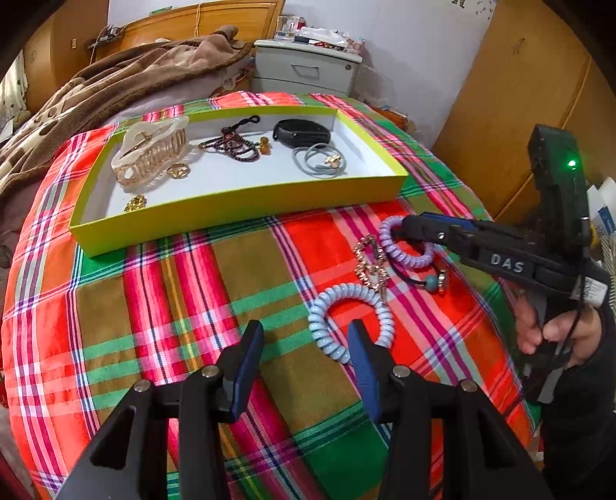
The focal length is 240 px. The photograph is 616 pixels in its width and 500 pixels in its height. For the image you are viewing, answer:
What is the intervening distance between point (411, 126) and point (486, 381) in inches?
51.49

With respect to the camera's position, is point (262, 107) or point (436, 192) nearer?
point (262, 107)

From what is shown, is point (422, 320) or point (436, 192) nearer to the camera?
point (422, 320)

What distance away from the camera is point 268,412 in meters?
0.10

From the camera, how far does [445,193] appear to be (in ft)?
0.84

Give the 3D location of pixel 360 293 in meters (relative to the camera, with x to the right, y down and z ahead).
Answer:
(0.035, 0.018, 0.146)

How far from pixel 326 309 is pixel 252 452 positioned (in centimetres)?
9.2

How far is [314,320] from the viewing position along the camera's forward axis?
0.13m

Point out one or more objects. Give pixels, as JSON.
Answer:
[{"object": "pale blue coil band", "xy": [348, 319]}]

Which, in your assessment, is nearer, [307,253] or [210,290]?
[210,290]

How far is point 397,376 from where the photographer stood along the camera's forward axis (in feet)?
0.24

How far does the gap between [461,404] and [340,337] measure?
0.08 m

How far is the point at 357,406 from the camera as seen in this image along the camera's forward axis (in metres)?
0.11

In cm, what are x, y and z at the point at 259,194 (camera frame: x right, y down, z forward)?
(-2.9, -4.6, 14.8)

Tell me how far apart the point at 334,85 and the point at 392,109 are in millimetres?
500

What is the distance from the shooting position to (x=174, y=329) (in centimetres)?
11.8

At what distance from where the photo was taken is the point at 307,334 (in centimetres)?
13.1

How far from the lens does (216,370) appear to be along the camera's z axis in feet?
0.25
